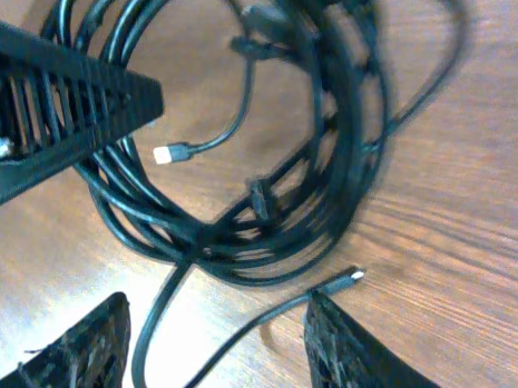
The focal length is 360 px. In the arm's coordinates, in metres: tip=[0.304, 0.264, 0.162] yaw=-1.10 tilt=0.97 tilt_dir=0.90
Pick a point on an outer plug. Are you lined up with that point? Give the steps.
Outer plug: pixel (352, 276)
Where the gripper would land if lowered vertically: (360, 337)
Gap right in the image ≈ 0.001 m
Gap up in the image ≈ 0.038 m
Image right, in the arm's axes = (cos(yaw), sin(yaw)) = (cos(-1.10), sin(-1.10)) = (0.454, -0.891)
Image up, in the arm's axes = (-sin(yaw), cos(yaw)) = (0.891, 0.454)
Move = gap right × image right + gap up × image up = 0.001 × (0.454, -0.891) + 0.038 × (0.891, 0.454) = (0.034, 0.016) m
Goal = tip + move = (0.304, 0.264) + (0.034, 0.016) = (0.338, 0.280) m
Distance to move = √(0.034² + 0.016²) = 0.038 m
Lined up (within 0.02 m)? 0.038 ≥ 0.02, so no
